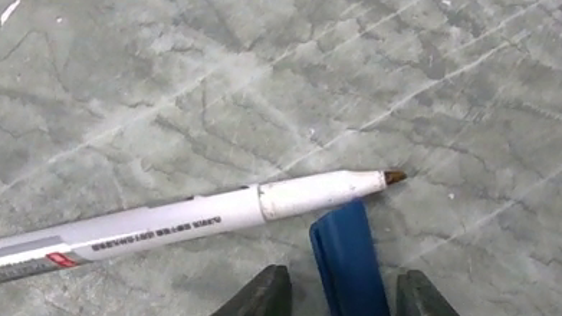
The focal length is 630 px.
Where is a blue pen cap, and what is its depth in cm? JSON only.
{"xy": [341, 237], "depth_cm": 14.6}
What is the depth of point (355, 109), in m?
0.15
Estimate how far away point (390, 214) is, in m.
0.15
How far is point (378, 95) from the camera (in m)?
0.15
